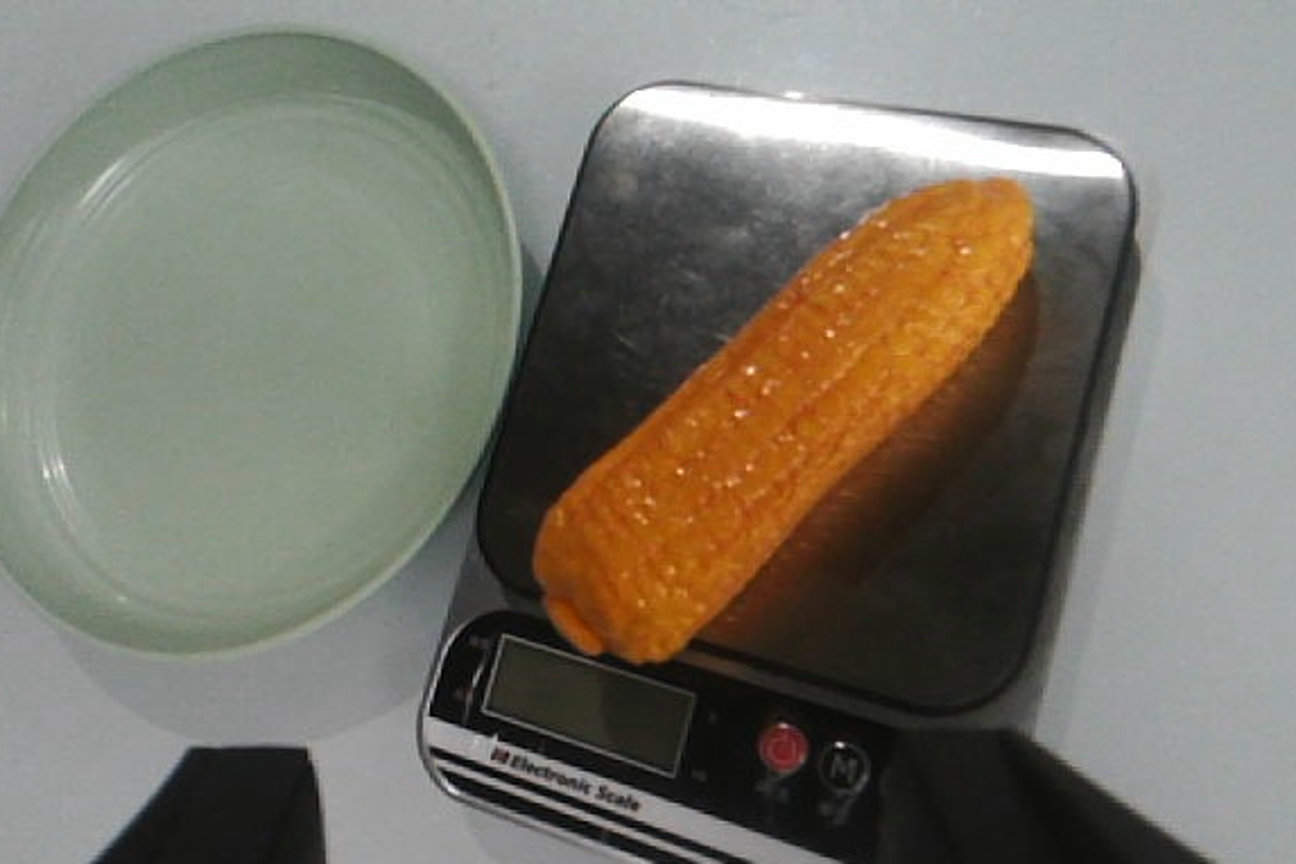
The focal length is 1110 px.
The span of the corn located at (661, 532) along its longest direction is 13.9 centimeters.
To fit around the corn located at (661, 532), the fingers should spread 3.7 centimeters.
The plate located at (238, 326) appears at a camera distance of 36.1 centimeters.
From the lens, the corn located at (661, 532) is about 23.5 centimeters away.
